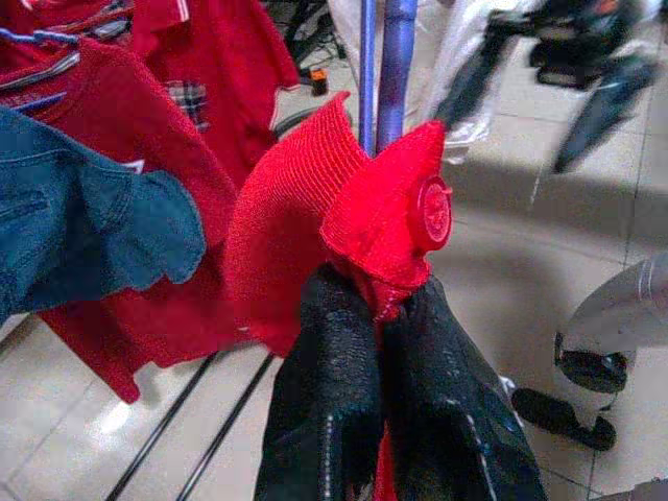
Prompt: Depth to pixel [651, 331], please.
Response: ~45 centimetres

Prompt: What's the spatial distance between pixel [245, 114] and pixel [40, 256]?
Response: ~37 centimetres

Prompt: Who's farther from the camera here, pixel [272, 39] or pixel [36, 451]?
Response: pixel [36, 451]

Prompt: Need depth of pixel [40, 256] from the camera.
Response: ~45 centimetres

